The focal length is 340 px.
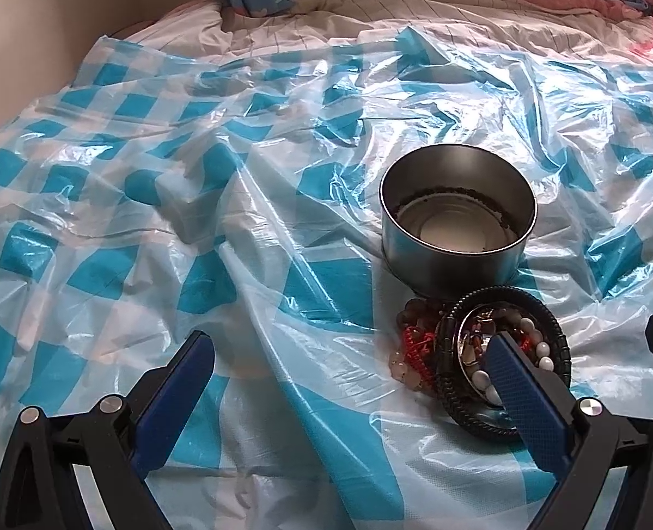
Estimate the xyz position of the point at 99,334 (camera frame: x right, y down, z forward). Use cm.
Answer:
(-16.2, 5.2, 19.6)

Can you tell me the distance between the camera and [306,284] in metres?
0.201

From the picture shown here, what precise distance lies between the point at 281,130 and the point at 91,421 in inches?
13.66

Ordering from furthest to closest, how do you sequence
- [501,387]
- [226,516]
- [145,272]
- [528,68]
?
[528,68]
[145,272]
[226,516]
[501,387]

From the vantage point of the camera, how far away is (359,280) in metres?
0.209

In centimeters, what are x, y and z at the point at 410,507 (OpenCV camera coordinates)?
(3.0, 9.5, 10.2)

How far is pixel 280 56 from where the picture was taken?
52.9 cm

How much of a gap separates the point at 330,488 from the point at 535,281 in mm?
175

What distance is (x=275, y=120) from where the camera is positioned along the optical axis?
14.88 inches

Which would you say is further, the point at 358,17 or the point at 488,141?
the point at 358,17

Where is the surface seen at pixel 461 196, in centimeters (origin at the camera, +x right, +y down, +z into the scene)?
(10.4, -5.2, 24.0)

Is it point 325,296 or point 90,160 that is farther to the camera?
point 90,160

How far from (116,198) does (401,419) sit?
12.82 inches

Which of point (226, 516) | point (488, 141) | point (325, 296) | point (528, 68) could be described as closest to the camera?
point (226, 516)

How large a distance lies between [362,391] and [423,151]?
16.2 cm

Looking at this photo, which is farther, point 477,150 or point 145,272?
point 145,272

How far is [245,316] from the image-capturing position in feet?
0.611

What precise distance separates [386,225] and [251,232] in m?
0.086

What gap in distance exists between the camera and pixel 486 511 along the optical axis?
0.096 meters

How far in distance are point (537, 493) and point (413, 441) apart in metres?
0.061

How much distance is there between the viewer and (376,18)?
0.698 metres

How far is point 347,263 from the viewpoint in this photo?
0.717ft

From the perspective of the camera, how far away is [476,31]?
1.780 ft
